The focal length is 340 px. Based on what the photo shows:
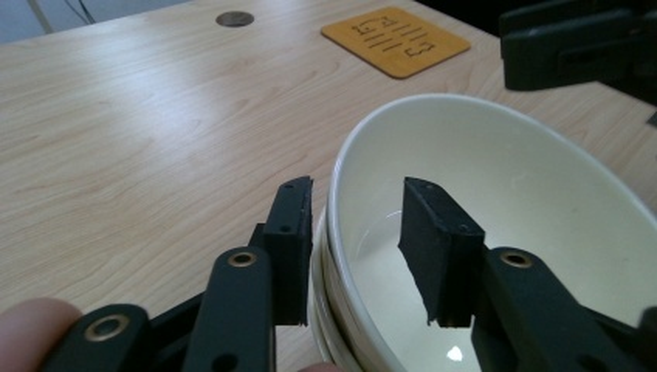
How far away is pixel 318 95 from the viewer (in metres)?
0.335

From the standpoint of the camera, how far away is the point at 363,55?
38.3 centimetres

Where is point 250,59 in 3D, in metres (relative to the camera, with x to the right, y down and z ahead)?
(-0.087, -0.140, 0.372)

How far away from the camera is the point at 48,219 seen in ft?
0.744

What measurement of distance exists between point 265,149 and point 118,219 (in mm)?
118

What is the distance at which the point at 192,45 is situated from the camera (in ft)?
1.266

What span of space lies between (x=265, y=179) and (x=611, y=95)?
38.0 cm

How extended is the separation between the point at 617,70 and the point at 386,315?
151 millimetres

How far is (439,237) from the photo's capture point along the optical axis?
75 millimetres

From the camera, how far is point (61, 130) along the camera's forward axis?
284mm

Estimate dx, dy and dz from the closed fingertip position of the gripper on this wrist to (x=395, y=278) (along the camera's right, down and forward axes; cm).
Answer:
(2.9, 4.5, 8.0)

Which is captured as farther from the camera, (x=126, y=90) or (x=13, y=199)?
(x=126, y=90)

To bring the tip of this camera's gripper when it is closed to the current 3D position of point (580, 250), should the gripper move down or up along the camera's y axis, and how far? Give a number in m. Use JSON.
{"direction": "down", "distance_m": 0.023}

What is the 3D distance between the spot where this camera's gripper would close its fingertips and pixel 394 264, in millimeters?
94

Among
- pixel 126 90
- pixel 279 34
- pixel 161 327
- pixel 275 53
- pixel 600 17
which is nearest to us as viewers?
pixel 161 327

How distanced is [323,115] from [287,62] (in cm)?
9.9

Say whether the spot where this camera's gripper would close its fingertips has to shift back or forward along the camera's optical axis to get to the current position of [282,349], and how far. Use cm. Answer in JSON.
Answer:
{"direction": "forward", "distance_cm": 6.7}

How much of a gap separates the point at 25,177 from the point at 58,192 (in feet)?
0.109

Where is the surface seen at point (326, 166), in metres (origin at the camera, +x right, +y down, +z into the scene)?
(-0.002, -0.016, 0.272)

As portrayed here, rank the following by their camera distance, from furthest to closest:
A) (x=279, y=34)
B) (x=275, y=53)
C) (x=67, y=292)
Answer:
1. (x=279, y=34)
2. (x=275, y=53)
3. (x=67, y=292)

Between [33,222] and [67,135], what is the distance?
89mm

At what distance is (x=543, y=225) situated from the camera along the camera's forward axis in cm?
17.2

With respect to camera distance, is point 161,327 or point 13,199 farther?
point 13,199

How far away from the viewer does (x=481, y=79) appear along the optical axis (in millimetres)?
368

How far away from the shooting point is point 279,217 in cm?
8.1

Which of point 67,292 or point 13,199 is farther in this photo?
point 13,199

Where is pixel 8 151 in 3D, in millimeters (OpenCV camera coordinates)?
(-254, -28, 266)
